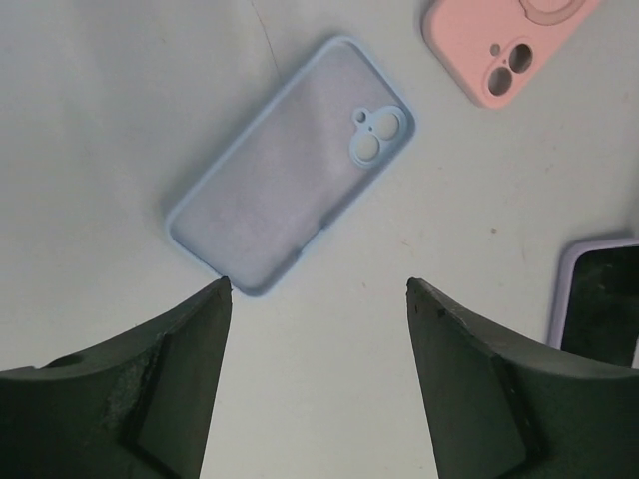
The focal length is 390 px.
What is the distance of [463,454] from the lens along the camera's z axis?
0.297ft

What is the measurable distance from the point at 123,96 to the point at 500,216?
0.247m

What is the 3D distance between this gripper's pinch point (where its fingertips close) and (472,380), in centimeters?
7.5

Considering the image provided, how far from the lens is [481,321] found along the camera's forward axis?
0.100 meters

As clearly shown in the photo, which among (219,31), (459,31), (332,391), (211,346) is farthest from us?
(332,391)

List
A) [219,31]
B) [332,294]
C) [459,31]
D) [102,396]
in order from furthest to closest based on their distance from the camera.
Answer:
[332,294] > [459,31] > [219,31] > [102,396]

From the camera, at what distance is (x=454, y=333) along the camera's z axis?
0.312 feet

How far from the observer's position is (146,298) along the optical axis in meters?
0.228

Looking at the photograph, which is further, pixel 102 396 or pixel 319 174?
pixel 319 174

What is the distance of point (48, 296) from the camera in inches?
8.40

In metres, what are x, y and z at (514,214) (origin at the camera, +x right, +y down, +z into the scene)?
(0.138, -0.021, 0.279)

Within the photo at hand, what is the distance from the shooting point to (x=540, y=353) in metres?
0.078

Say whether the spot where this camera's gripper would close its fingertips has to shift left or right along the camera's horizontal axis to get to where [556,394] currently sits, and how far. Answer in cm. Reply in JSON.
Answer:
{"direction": "right", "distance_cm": 3.5}

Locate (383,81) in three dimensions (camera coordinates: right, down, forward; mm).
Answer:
(35, -93, 224)

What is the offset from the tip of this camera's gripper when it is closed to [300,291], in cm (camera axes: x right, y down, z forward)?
(-1.3, 1.4, 10.4)

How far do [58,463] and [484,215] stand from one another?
0.269m

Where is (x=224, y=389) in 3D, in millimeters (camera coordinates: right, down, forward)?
(-66, 99, 260)

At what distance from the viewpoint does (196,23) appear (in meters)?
0.193

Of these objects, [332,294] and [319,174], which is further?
[332,294]

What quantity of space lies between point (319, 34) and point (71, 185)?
15.3cm

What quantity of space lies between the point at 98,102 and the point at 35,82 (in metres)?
0.027

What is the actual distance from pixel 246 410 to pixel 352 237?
0.142 meters

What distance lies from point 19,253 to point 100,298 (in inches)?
1.79

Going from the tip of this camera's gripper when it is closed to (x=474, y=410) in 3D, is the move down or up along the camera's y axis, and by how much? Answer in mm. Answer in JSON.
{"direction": "down", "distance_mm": 19}

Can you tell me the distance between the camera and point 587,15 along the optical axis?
247mm

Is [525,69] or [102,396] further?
[525,69]

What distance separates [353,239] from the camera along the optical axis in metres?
0.252
